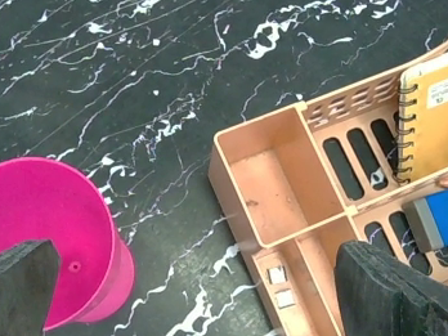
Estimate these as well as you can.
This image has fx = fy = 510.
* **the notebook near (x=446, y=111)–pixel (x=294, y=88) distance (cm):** 12.8
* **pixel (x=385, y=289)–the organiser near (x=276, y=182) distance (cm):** 31.6
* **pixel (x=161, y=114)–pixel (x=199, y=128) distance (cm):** 3.4
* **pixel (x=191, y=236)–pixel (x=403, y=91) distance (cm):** 19.7
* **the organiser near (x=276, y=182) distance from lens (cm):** 42.4
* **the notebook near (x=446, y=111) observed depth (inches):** 15.5
